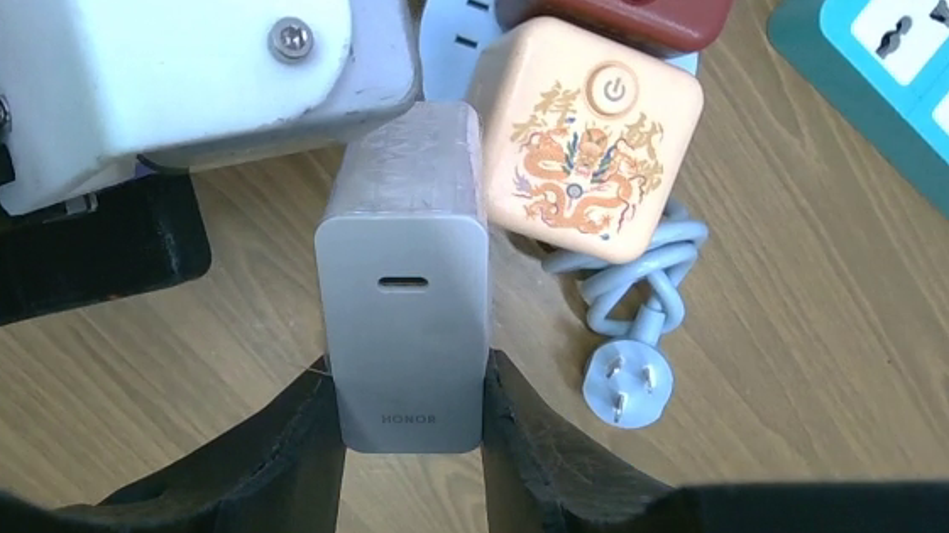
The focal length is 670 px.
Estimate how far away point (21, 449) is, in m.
0.270
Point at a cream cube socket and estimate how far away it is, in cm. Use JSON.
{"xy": [601, 156], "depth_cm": 17.5}
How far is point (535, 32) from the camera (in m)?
0.168
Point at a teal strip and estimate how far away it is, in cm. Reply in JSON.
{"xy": [909, 38], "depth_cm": 24.3}
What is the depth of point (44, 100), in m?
0.095
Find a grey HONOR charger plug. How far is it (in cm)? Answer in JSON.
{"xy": [401, 300], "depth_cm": 11.3}
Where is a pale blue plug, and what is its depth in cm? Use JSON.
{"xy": [630, 376], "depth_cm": 26.5}
